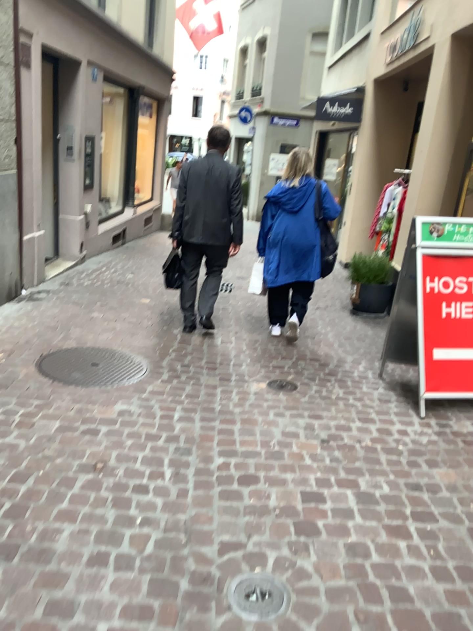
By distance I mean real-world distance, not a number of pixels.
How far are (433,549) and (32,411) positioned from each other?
6.55 ft

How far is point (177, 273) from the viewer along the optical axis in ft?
13.9

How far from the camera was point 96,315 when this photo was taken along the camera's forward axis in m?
4.49

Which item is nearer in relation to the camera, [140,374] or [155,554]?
[155,554]

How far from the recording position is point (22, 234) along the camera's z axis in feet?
15.4

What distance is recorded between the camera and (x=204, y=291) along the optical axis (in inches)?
171

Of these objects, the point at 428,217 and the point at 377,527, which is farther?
the point at 428,217

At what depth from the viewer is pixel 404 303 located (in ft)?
11.7

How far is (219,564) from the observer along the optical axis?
1.81 metres

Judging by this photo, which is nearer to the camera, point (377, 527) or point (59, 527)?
point (59, 527)

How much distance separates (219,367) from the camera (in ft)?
12.0

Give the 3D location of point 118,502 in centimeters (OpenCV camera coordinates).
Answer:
(-47, 77, 207)

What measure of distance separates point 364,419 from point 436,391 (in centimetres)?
51

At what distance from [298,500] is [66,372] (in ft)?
5.78

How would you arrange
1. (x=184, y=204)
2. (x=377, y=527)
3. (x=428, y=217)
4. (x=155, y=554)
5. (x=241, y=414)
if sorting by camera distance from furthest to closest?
(x=184, y=204)
(x=428, y=217)
(x=241, y=414)
(x=377, y=527)
(x=155, y=554)

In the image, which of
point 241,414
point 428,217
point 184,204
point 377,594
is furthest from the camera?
point 184,204

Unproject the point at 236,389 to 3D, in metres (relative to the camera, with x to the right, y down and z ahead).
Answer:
(0.01, 0.51, 3.29)

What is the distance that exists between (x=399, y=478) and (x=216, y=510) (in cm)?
88

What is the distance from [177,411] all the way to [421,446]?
132 centimetres

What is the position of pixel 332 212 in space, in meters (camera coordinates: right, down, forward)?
(0.78, -0.78, 4.21)

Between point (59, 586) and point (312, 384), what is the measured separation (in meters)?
2.16

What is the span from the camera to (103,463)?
2.32 meters

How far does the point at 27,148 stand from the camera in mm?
4703
